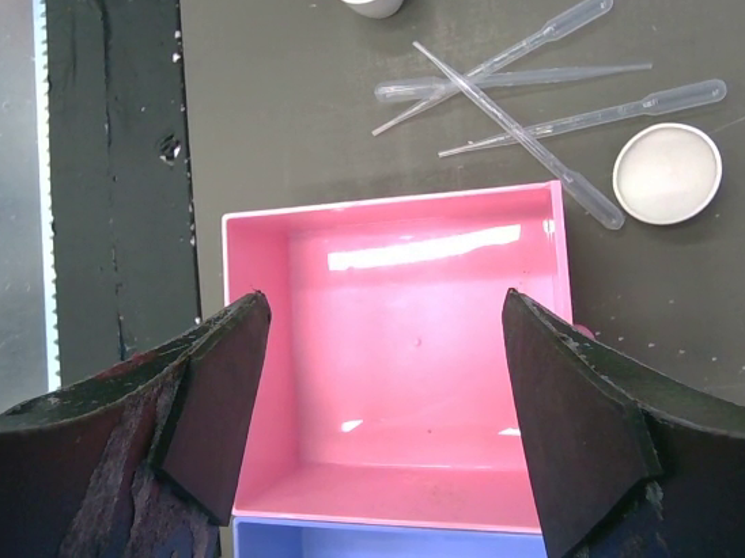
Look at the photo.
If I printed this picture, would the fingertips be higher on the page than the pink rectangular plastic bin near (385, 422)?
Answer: Yes
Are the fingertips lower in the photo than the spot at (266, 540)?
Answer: No
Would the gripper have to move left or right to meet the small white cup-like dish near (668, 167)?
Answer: Right
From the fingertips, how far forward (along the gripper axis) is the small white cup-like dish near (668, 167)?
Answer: Approximately 124 millimeters
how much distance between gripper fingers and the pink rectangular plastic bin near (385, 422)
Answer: Approximately 186 millimeters
